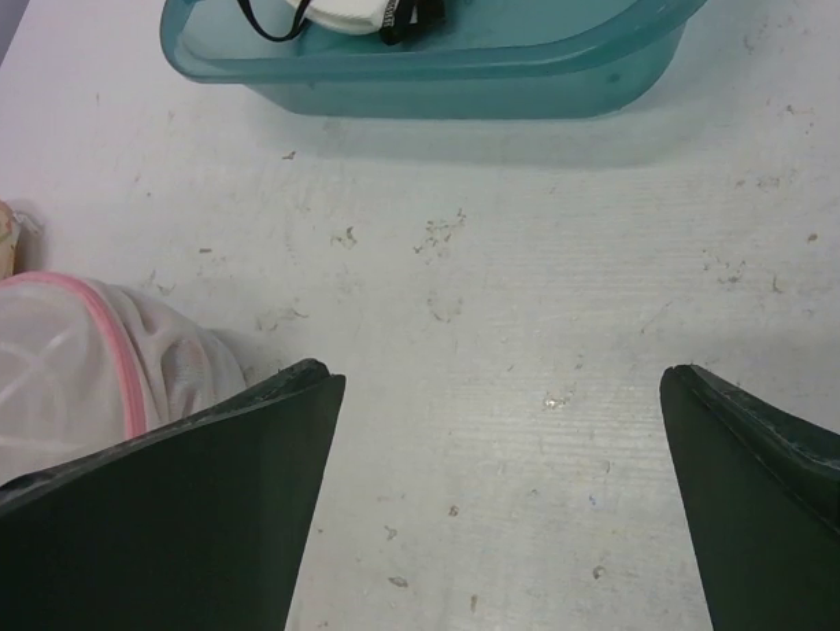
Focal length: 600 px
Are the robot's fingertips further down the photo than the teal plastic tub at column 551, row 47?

yes

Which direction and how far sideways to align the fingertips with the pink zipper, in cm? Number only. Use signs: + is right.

-22.1

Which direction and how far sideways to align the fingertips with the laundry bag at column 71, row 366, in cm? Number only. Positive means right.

-20.9

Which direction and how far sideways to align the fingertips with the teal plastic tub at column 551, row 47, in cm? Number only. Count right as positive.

+2.2

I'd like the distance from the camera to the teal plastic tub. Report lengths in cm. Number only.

26.8

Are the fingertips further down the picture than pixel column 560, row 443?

no

